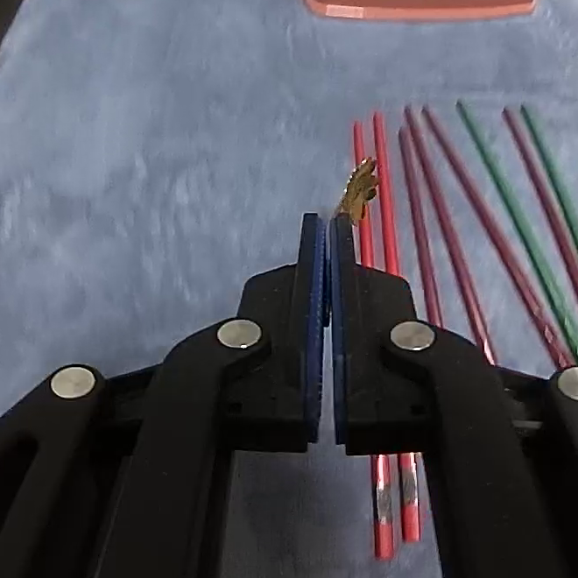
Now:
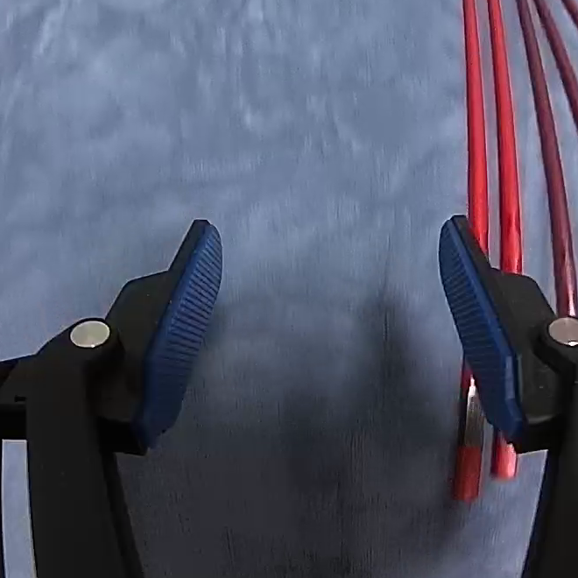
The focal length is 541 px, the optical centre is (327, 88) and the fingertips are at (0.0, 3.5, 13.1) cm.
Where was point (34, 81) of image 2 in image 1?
[6, 264]
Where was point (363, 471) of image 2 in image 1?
[307, 544]
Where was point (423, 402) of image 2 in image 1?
[344, 491]
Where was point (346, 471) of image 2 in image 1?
[295, 545]
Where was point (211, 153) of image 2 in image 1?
[162, 325]
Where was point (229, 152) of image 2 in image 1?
[176, 323]
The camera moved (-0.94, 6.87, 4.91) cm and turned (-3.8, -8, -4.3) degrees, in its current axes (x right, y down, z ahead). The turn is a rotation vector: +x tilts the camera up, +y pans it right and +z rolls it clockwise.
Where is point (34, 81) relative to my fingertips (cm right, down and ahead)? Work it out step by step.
Match in image 1: (6, 264)
Lens distortion: too large to triangulate
Estimated depth ≈ 21.7 cm
Right of the camera ≈ -13.1 cm
Down from the camera ≈ -0.3 cm
From the fingertips = (right, down, depth) - fingertips = (-13.1, -0.3, 21.7) - (0.0, 3.5, 13.1) = (-13.1, -3.8, 8.6) cm
If I closed now, would that point be between the fingertips? no
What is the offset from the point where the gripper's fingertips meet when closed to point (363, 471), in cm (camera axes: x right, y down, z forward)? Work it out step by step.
Match in image 1: (307, 544)
Lens distortion: too large to triangulate
Estimated depth ≈ 14.0 cm
Right of the camera ≈ 1.1 cm
Down from the camera ≈ 12.2 cm
From the fingertips = (right, down, depth) - fingertips = (1.1, 12.2, 14.0) - (0.0, 3.5, 13.1) = (1.1, 8.7, 0.9) cm
If I closed now, would that point be between the fingertips? no
